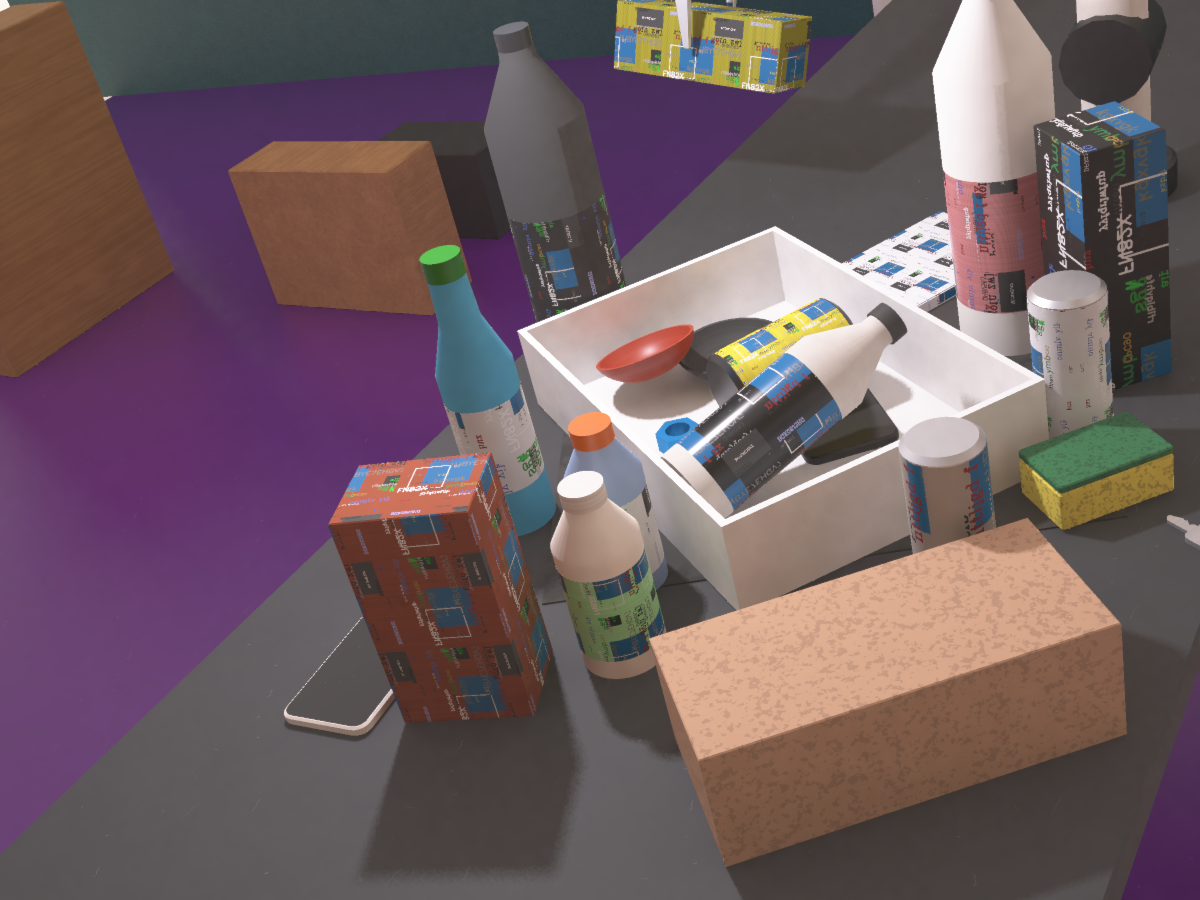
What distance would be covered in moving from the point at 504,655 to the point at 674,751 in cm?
12.5

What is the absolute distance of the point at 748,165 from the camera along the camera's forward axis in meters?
1.691

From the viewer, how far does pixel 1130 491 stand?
3.320 feet

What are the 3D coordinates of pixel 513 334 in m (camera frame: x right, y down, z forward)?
(-0.197, -0.263, 3.381)

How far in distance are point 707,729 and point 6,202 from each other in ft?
11.106

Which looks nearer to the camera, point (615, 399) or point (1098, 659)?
point (1098, 659)

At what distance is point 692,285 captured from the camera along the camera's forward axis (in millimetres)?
1335

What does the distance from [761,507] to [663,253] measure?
23.93 inches

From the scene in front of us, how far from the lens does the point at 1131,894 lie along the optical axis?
1758 millimetres

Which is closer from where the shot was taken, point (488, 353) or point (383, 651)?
point (383, 651)

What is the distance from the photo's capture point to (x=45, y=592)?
9.469ft

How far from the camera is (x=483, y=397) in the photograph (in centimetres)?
109.2

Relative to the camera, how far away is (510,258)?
3.748m

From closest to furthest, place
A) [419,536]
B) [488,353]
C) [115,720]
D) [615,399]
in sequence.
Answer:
[419,536], [488,353], [615,399], [115,720]

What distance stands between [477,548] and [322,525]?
201.7 centimetres

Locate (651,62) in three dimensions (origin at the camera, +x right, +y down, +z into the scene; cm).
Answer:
(5.3, -40.0, 153.3)

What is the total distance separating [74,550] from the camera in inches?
118.05
